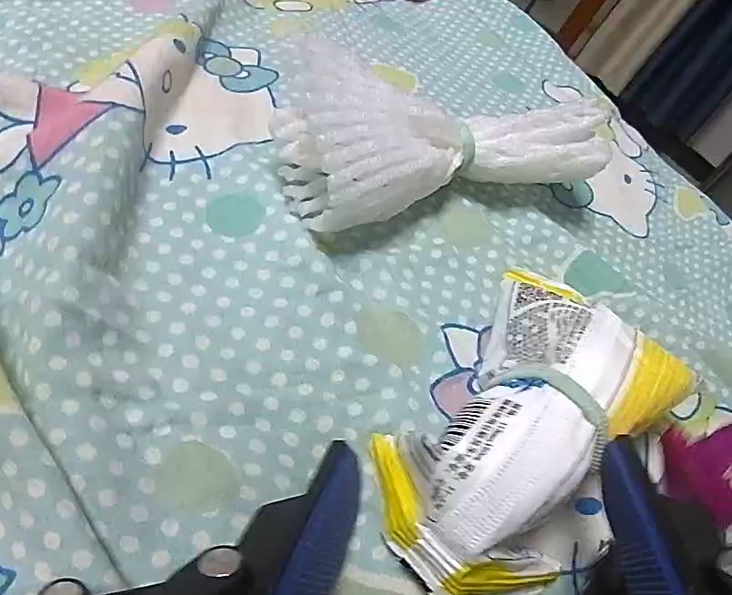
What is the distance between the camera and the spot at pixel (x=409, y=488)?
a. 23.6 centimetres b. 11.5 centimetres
b.
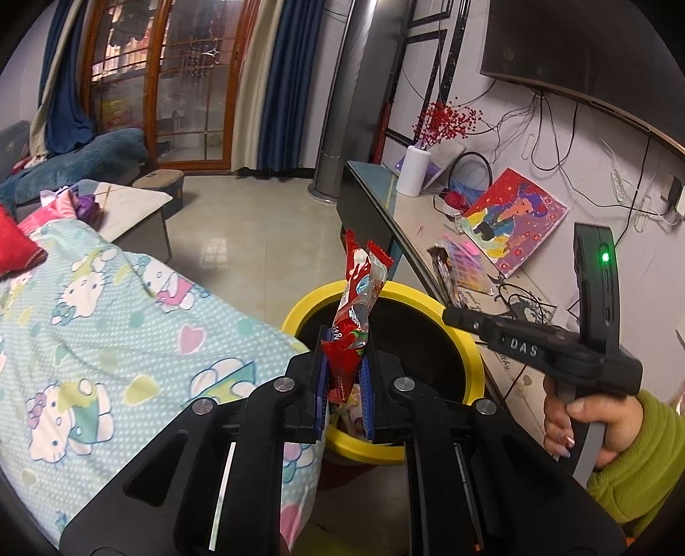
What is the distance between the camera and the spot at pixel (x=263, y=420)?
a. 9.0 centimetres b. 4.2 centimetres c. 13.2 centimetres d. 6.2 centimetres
d.
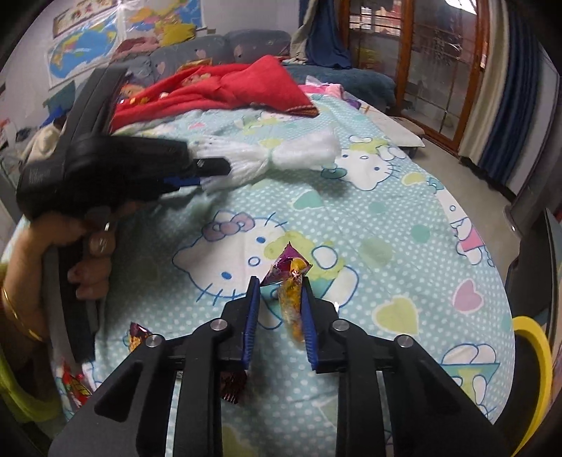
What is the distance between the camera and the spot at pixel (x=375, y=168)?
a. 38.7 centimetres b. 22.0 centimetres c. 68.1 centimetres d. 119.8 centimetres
b.
